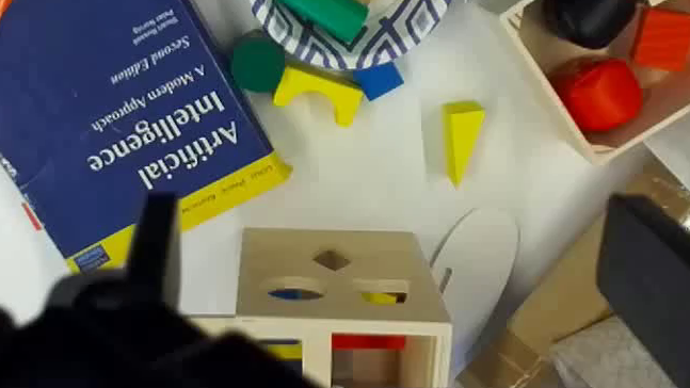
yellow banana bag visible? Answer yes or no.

No

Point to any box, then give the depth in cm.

(346, 275), 57.4 cm

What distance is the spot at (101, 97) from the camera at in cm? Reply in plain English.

It's roughly 54.6 cm from the lens.

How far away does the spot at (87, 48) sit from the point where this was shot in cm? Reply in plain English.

Maybe 53.2 cm.

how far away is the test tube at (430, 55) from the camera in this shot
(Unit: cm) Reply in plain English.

There isn't a test tube in this view.

